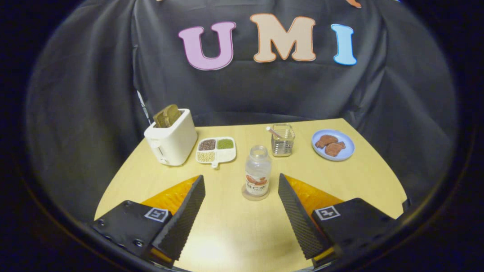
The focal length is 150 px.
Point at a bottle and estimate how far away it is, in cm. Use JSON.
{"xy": [257, 171], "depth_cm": 29.9}
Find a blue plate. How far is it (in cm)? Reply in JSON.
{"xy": [333, 144], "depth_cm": 52.9}
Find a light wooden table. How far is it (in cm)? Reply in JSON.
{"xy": [358, 178], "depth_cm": 36.8}
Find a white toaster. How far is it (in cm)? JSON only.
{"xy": [171, 138], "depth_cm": 42.4}
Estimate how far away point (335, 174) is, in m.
0.411
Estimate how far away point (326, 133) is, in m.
0.608
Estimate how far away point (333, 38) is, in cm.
59.5
